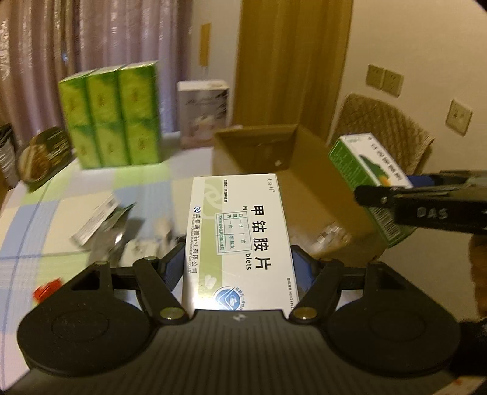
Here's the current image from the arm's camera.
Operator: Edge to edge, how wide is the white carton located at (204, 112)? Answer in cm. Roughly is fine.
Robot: 14 centimetres wide.
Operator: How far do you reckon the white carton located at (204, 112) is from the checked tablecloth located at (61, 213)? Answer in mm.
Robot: 447 millimetres or so.
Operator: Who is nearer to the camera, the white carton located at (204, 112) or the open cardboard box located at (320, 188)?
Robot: The open cardboard box, it seems.
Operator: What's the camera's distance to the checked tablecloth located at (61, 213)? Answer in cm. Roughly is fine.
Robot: Depth: 39 centimetres.
